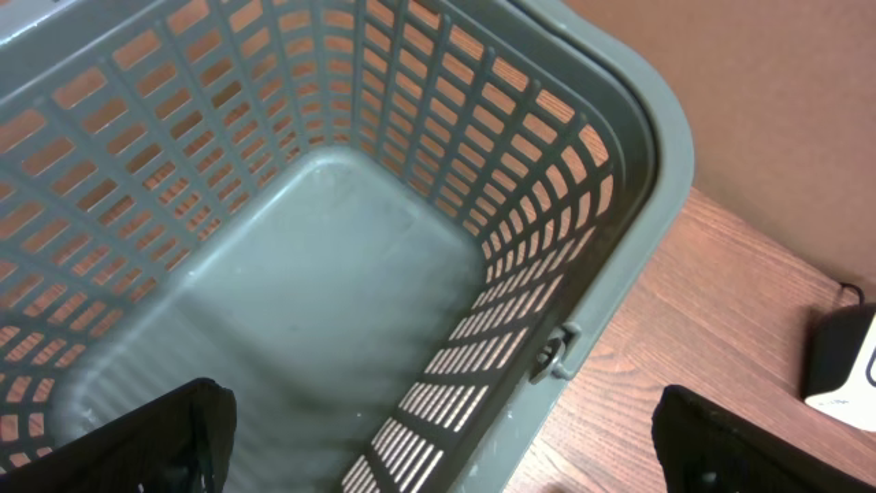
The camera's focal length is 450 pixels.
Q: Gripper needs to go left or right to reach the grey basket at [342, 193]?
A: Hmm, left.
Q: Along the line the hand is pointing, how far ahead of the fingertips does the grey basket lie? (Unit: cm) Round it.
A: Approximately 37 centimetres.
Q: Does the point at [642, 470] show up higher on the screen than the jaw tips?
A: No.
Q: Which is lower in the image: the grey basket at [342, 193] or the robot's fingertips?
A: In the image, the robot's fingertips appear lower than the grey basket at [342, 193].
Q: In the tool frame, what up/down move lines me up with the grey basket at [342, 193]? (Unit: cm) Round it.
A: Go 8 centimetres down.
